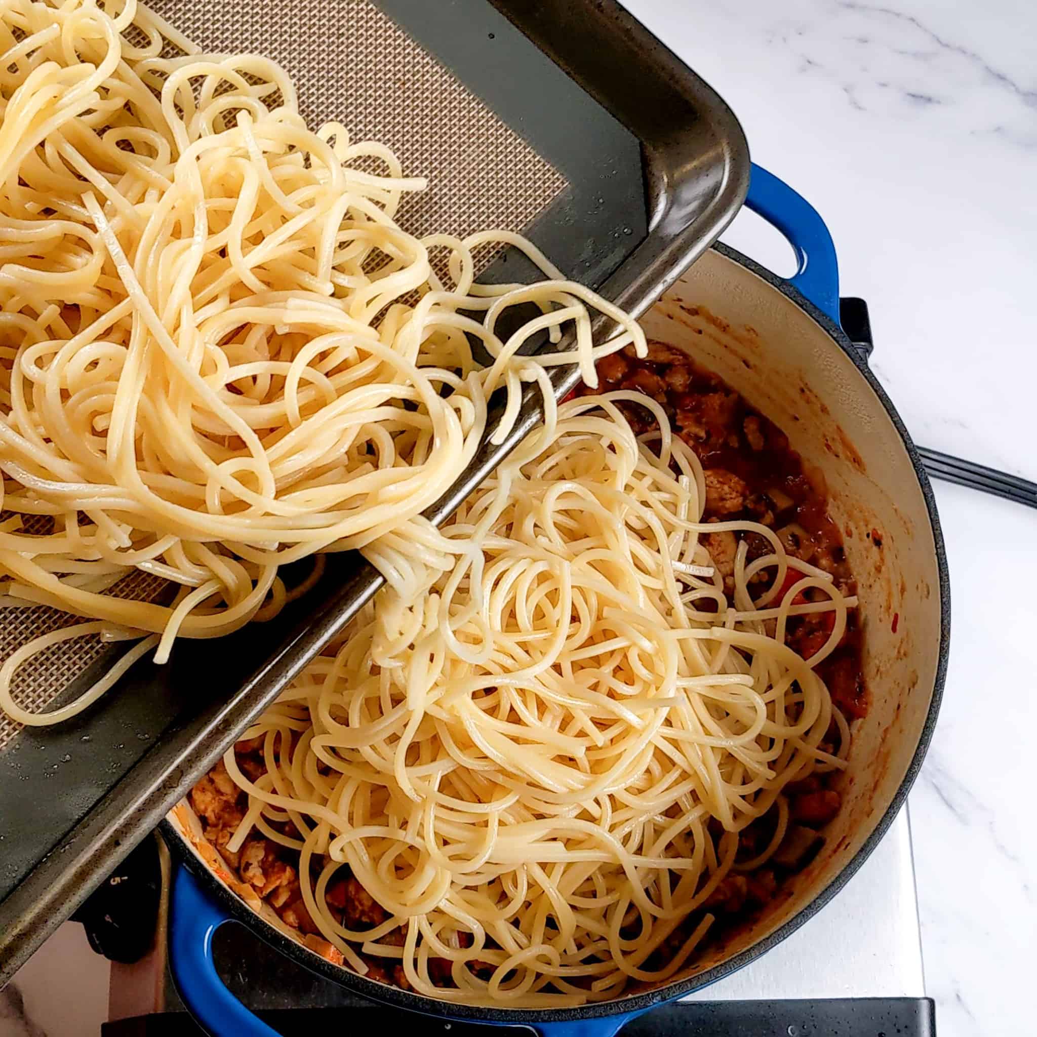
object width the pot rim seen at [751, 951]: 243 millimeters
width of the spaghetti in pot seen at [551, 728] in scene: 221 millimeters
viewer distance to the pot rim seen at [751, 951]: 494 millimeters
